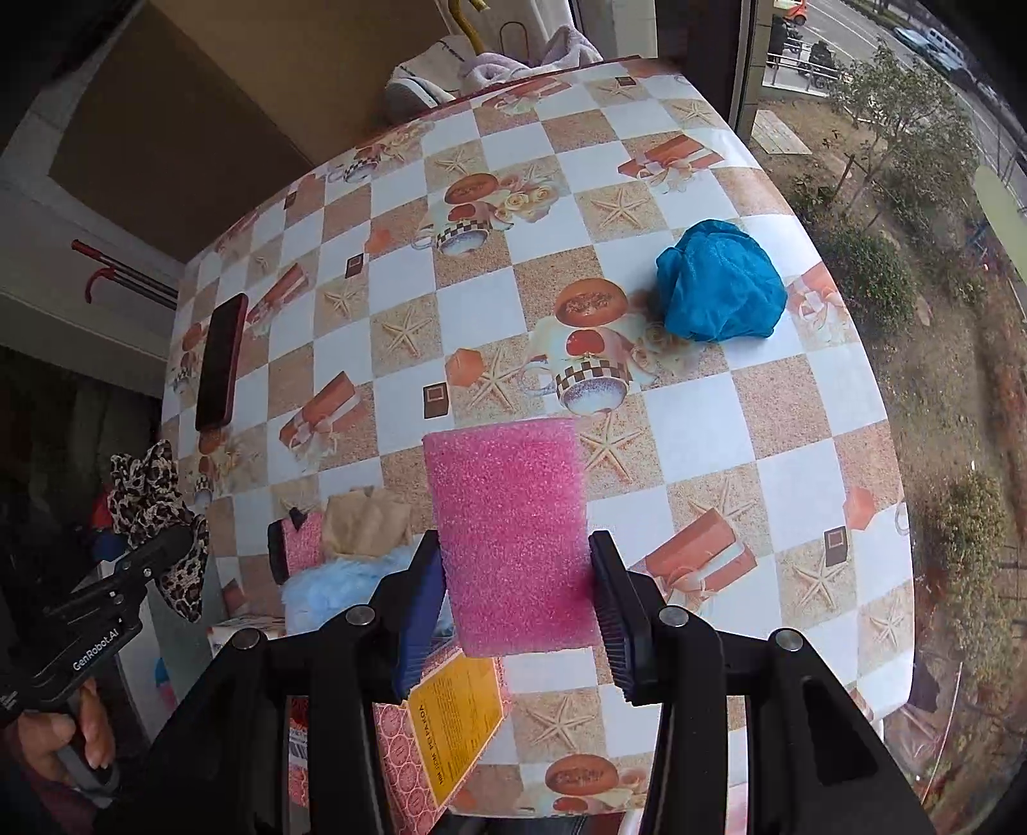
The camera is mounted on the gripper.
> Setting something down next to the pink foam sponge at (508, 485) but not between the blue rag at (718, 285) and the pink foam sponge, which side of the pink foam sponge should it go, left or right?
left
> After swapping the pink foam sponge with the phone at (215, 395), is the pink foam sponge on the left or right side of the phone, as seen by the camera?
left
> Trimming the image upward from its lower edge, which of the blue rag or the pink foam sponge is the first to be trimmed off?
the pink foam sponge
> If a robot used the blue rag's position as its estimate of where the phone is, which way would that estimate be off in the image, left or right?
right
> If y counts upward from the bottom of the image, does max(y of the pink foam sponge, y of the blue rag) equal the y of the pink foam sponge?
no
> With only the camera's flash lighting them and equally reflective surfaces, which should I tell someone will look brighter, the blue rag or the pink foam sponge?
the pink foam sponge
